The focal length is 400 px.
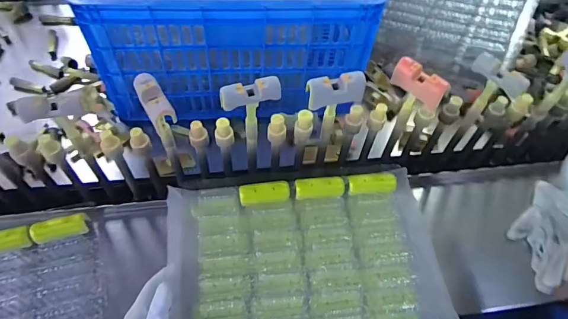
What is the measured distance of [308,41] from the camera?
0.67 m

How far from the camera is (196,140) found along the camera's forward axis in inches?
22.02

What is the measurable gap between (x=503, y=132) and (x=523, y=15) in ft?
0.99

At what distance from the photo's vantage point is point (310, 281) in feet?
1.87

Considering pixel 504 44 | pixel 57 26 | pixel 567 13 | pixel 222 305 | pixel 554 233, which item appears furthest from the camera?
pixel 567 13

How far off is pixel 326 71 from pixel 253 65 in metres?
0.13

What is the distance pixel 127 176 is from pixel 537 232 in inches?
27.16

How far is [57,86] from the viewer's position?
79.8 centimetres

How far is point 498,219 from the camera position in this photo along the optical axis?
703 mm

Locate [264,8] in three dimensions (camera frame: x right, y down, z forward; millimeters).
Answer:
(-30, -226, 593)

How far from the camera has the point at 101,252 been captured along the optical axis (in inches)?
24.53

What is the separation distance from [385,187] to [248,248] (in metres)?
0.24

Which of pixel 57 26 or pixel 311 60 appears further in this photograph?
pixel 57 26

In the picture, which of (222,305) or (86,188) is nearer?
(222,305)

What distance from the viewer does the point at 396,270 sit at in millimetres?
587

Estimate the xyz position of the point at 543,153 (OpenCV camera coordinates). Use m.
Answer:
(0.488, -0.011, 0.744)

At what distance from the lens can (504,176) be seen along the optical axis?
0.84 meters

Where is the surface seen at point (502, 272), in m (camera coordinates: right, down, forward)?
(0.367, 0.190, 0.665)

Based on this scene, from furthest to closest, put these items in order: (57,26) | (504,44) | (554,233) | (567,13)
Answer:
(567,13)
(57,26)
(504,44)
(554,233)

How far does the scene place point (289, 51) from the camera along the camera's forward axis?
0.68 meters

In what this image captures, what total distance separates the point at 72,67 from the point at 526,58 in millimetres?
1001

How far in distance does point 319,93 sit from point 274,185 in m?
0.17

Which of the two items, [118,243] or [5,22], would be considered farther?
[5,22]
